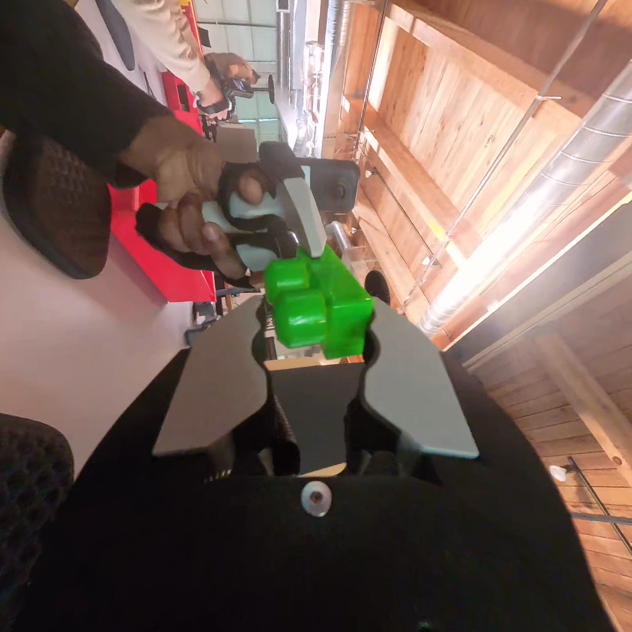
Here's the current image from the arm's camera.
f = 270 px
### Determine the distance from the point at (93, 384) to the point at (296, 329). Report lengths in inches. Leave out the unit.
12.6

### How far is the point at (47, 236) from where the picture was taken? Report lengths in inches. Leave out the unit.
9.9

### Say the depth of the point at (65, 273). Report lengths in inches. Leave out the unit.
11.3

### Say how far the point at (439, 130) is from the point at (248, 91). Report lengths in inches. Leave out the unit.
125.8

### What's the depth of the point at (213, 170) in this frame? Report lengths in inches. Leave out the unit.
7.9

